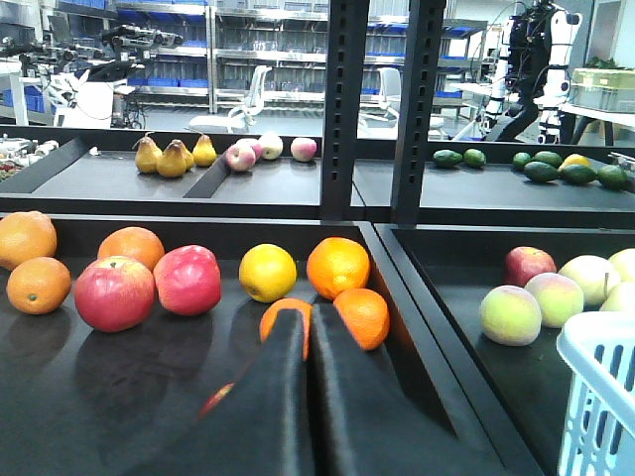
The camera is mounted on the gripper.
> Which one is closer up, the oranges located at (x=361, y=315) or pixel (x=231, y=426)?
Pixel (x=231, y=426).
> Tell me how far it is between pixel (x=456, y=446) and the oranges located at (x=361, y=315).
~0.533 meters.
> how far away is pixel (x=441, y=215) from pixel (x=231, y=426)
~0.921 meters.
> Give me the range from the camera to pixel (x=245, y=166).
~1.418 meters.
